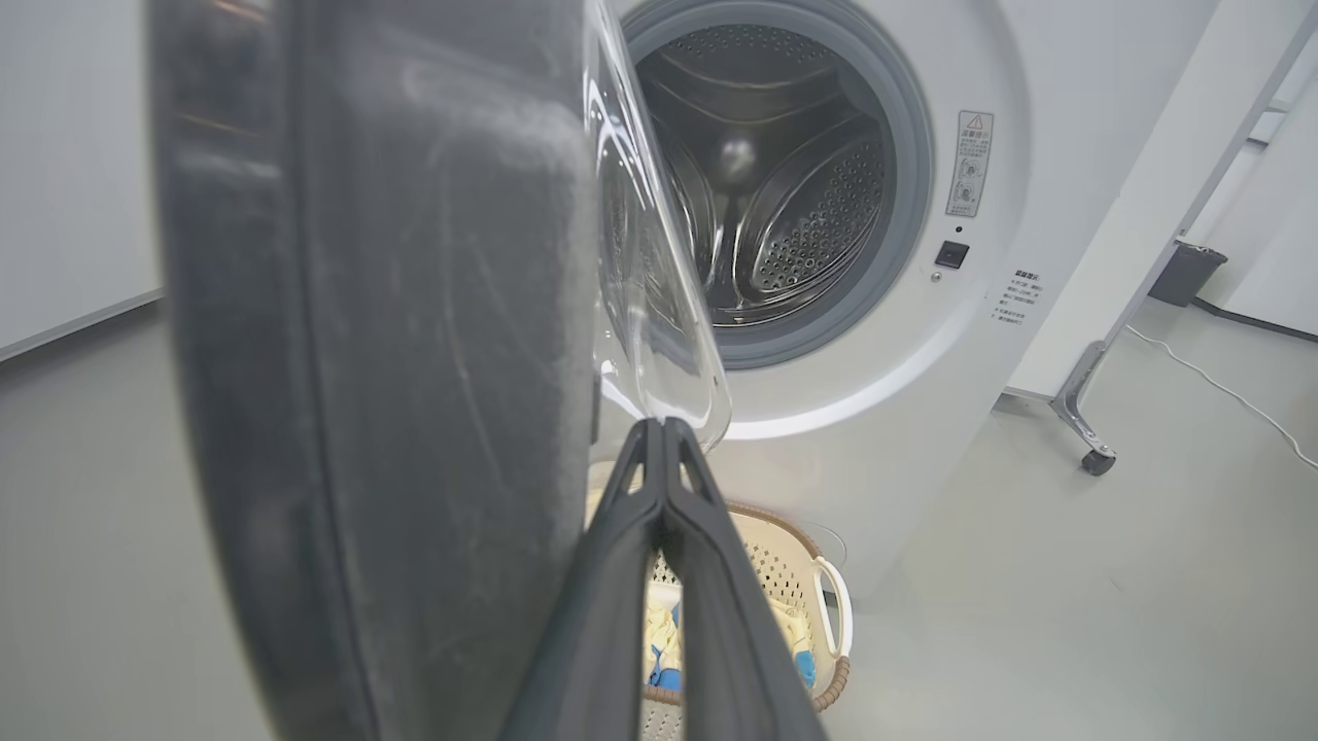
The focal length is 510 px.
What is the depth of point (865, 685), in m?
0.572
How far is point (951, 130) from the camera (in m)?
0.389
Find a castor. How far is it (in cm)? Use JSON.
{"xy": [1091, 452], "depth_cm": 104.0}
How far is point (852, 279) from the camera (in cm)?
45.6
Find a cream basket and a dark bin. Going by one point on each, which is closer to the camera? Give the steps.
Cream basket: pixel (772, 561), depth ≈ 59.5 cm
Dark bin: pixel (1183, 274), depth ≈ 230.3 cm
Depths: 59.5 < 230.3
Closer: cream basket
